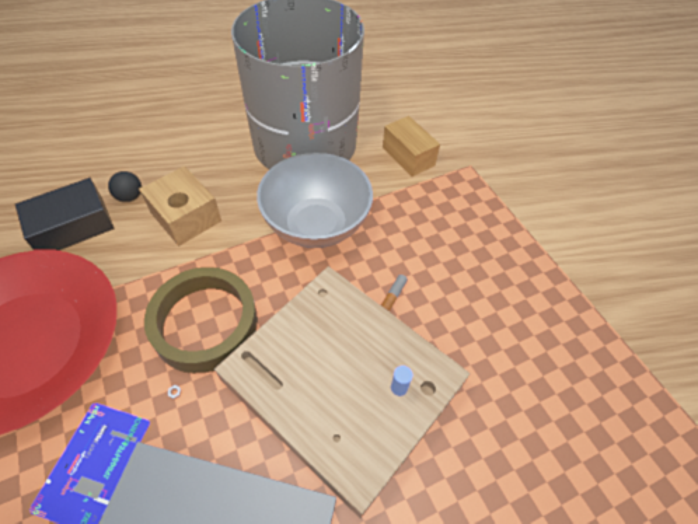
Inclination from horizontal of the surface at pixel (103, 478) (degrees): 0°
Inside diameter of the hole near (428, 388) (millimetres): 13 mm
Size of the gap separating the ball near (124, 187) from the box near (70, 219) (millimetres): 10 mm
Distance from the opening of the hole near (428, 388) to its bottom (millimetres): 12 mm
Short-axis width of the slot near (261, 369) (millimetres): 9 mm
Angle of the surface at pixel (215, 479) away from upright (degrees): 90°
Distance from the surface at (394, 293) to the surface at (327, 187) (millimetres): 150 mm
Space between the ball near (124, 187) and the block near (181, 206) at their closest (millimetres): 18 mm
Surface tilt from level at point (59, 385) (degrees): 28°
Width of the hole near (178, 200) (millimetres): 22 mm
